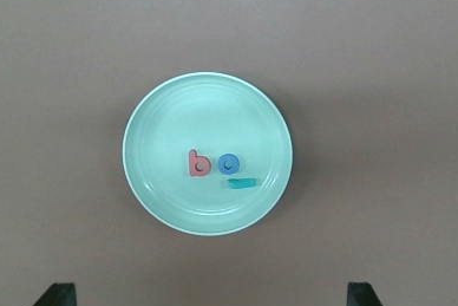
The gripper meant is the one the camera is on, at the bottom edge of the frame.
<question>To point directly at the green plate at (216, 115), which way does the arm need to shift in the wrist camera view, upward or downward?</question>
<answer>up</answer>
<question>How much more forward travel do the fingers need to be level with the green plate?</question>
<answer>approx. 0.384 m</answer>
